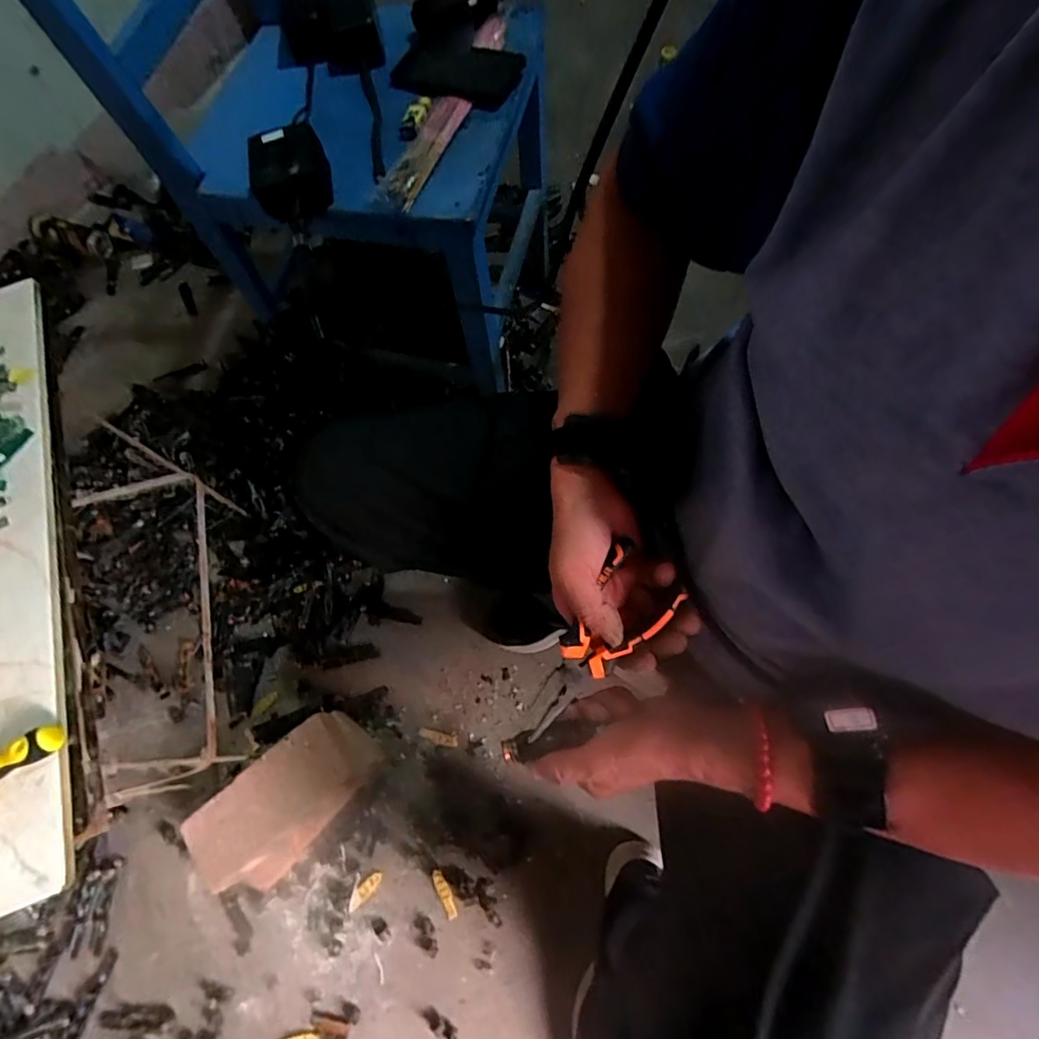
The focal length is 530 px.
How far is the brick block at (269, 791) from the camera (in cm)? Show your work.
Opposite edges: (199, 878), (368, 734)
Actual span ≈ 31.2 cm
Apparent span = √((368 - 199)² + (878 - 734)²) = 222 px
Depth = focal length × actual span / apparent span = 530 × 31.2 / 222 = 74.5 cm
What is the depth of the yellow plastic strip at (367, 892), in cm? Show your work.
Opposite edges: (348, 904), (382, 874)
Actual span ≈ 6.3 cm
Apparent span = √((382 - 348)² + (904 - 874)²) = 45 px
Depth = focal length × actual span / apparent span = 530 × 6.3 / 45 = 74.2 cm
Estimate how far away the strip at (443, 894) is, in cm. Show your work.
Opposite edges: (434, 870), (456, 918)
Actual span ≈ 7.4 cm
Apparent span = √((456 - 434)² + (918 - 870)²) = 53 px
Depth = focal length × actual span / apparent span = 530 × 7.4 / 53 = 74.0 cm
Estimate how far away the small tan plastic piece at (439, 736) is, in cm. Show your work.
Opposite edges: (418, 732), (459, 744)
Actual span ≈ 6.3 cm
Apparent span = √((459 - 418)² + (744 - 732)²) = 43 px
Depth = focal length × actual span / apparent span = 530 × 6.3 / 43 = 77.7 cm
